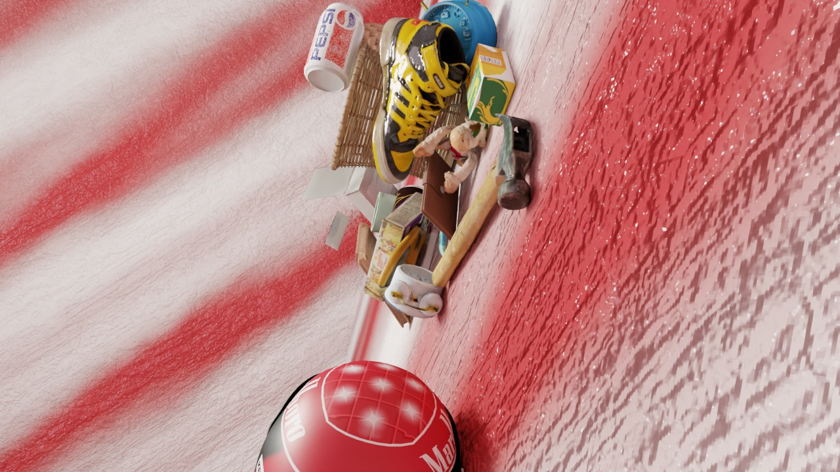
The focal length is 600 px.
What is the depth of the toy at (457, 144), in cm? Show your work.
Edges: (483, 123), (445, 192)
True span ≈ 10.9 cm
Apparent span = √((483 - 445)² + (192 - 123)²) = 79 px
Depth = focal length × true span / apparent span = 600 × 10.9 / 79 = 82.8 cm
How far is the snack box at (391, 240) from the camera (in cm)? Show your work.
Edges: (422, 190), (369, 295)
True span ≈ 20.0 cm
Apparent span = √((422 - 369)² + (295 - 190)²) = 118 px
Depth = focal length × true span / apparent span = 600 × 20.0 / 118 = 101.7 cm
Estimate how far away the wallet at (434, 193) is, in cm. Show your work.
Edges: (434, 152), (450, 238)
True span ≈ 12.8 cm
Apparent span = √((450 - 434)² + (238 - 152)²) = 87 px
Depth = focal length × true span / apparent span = 600 × 12.8 / 87 = 88.3 cm
